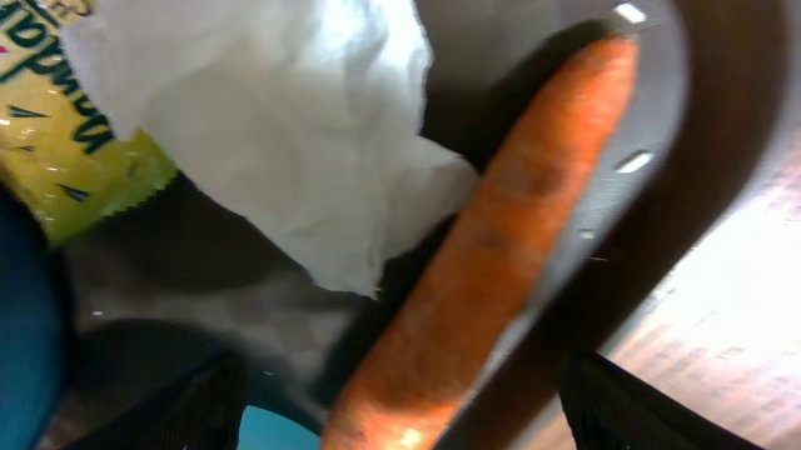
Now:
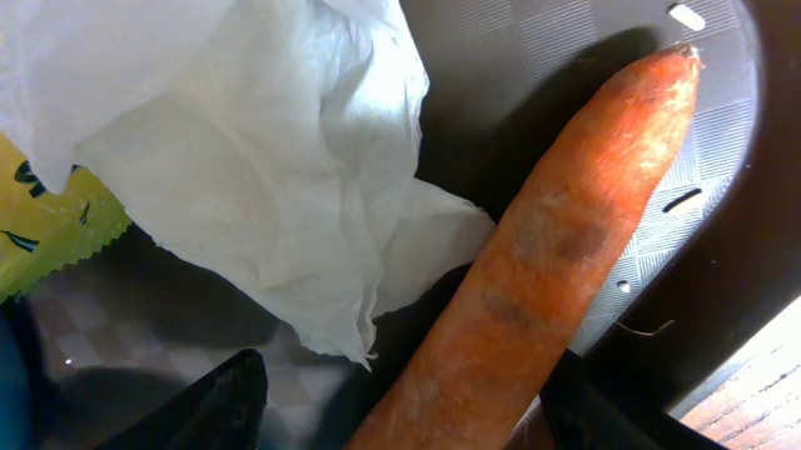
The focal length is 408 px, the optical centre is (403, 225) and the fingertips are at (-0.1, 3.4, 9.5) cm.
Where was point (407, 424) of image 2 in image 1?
[407, 342]
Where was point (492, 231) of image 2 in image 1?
[478, 182]
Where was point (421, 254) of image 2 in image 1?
[421, 202]
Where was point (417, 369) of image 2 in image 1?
[415, 298]
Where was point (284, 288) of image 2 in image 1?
[304, 231]
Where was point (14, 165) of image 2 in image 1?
[73, 127]
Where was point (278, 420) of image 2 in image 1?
[287, 365]
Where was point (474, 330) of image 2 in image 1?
[464, 258]
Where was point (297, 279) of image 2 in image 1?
[316, 223]
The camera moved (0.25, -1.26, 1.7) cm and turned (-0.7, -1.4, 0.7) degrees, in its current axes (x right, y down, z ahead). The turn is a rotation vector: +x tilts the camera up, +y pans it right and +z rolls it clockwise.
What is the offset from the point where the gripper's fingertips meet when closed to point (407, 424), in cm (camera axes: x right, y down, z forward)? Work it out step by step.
Same point in image 1: (407, 342)
Lens distortion: small
Without the rotation = (407, 342) rotated by (0.7, 1.4, -0.7) degrees = (418, 337)
Parallax in y = 337 - 424 = -87 px
Pixels from centre = 337 - 225 = 112 px
Depth = (focal length · move down - pixels from centre · move ahead) / parallax = (408 · (-1.26) - 112 · 1.7) / (-87) = (-514.08 - 190.4) / (-87) = -704.48 / (-87) = 8.1 cm
Right of the camera = (x - centre x) · depth / focal length = (407 - 403) · 8.1 / 408 = 0.1 cm
Down from the camera = (y - centre y) · depth / focal length = (424 - 225) · 8.1 / 408 = 4.0 cm
From the fingertips = (right, down, depth) - fingertips = (0.1, 4.0, 8.1) - (-0.1, 3.4, 9.5) = (0.2, 0.6, -1.4) cm
Between the fingers? yes
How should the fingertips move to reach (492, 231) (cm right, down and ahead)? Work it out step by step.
Same point in image 1: (478, 182)
Lens distortion: small
Without the rotation = (478, 182) rotated by (0.7, 1.4, -0.7) degrees = (488, 176)
Parallax in y = 176 - 231 = -55 px
Pixels from centre = 176 - 225 = -49 px
Depth = (focal length · move down - pixels from centre · move ahead) / parallax = (408 · (-1.26) - (-49) · 1.7) / (-55) = (-514.08 - (-83.3)) / (-55) = -430.78 / (-55) = 7.8 cm
Right of the camera = (x - centre x) · depth / focal length = (492 - 403) · 7.8 / 408 = 1.7 cm
Down from the camera = (y - centre y) · depth / focal length = (231 - 225) · 7.8 / 408 = 0.1 cm
From the fingertips = (right, down, depth) - fingertips = (1.7, 0.1, 7.8) - (-0.1, 3.4, 9.5) = (1.8, -3.3, -1.7) cm
Between the fingers? no
